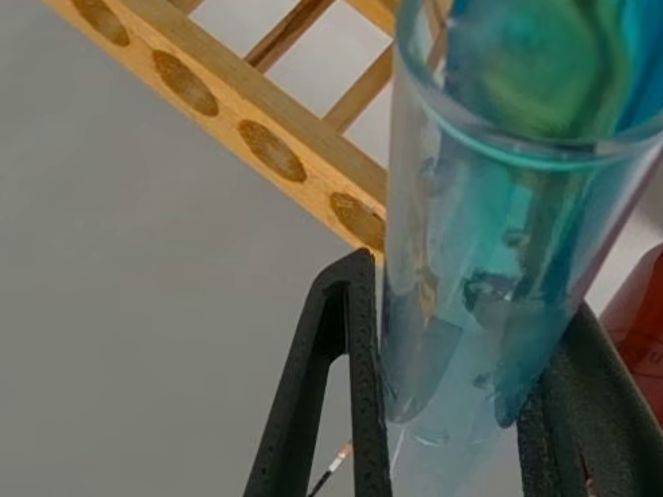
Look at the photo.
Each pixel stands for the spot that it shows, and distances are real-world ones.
What distance separates point (109, 280) from point (12, 351)? Round it. Answer in a sentence. My estimate is 2 in.
What's the camera depth reading for point (12, 351)? Round it. Answer in a sentence. Its depth is about 16 in.
I want to know how far point (109, 280) is from the camera. Round it. Answer in a sentence. It's roughly 17 in from the lens.
Estimate the real-world distance between point (166, 204) and point (31, 306). Round it. Tell me briefly. Approximately 3 in.
Which one is deeper in the image, point (318, 57) or point (650, 352)? Answer in a sentence. Point (318, 57) is more distant.
Tell me how far into the scene point (104, 343) sits, measured from the camera. Round it. Tell me briefly. Around 16 in.
distance from point (318, 57) to point (650, 352)? Round it. Tell me briefly. 8 in or so.
Where along the depth axis is point (31, 306), counting from the camera? Round it. Tell me briefly. 16 in.
